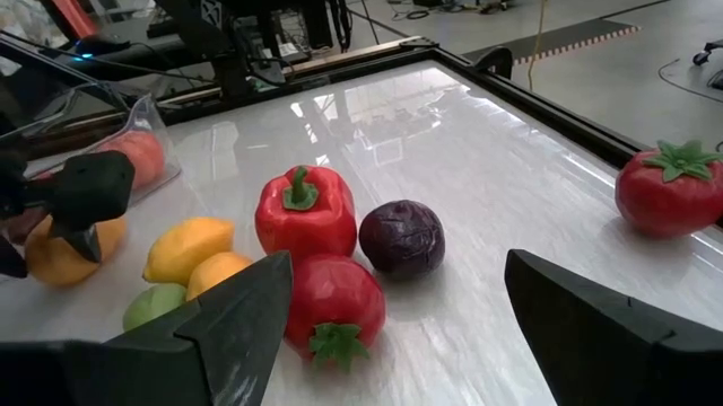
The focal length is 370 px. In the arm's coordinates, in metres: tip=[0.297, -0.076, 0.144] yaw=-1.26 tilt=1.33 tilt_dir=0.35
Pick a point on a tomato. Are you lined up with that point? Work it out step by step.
Tomato: at (333, 303)
Going straight down, the gripper lands: below the image
Offset right in the image ≈ -0.042 m
Offset up in the image ≈ 0.060 m
Image right, in the arm's axes = (cos(yaw), sin(yaw)) = (cos(-1.26), sin(-1.26)) = (0.306, -0.952)
Image up, in the arm's axes = (-sin(yaw), cos(yaw)) = (0.952, 0.306)
Move = offset right × image right + offset up × image up = -0.042 × (0.306, -0.952) + 0.060 × (0.952, 0.306) = (0.044, 0.058) m
New position = tip + move = (0.297, -0.076) + (0.044, 0.058) = (0.341, -0.018) m
Distance to move = √(0.044² + 0.058²) = 0.073 m
Lined up (within 0.02 m)? 0.073 ≥ 0.02, so no
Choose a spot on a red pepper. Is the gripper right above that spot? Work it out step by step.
Red pepper: at (302, 214)
Going straight down, the gripper lands: below the image
Offset right in the image ≈ -0.068 m
Offset up in the image ≈ 0.132 m
Image right, in the arm's axes = (cos(yaw), sin(yaw)) = (cos(-1.26), sin(-1.26)) = (0.306, -0.952)
Image up, in the arm's axes = (-sin(yaw), cos(yaw)) = (0.952, 0.306)
Move = offset right × image right + offset up × image up = -0.068 × (0.306, -0.952) + 0.132 × (0.952, 0.306) = (0.105, 0.105) m
New position = tip + move = (0.297, -0.076) + (0.105, 0.105) = (0.402, 0.029) m
Distance to move = √(0.105² + 0.105²) = 0.148 m
Lined up (within 0.02 m)? 0.148 ≥ 0.02, so no
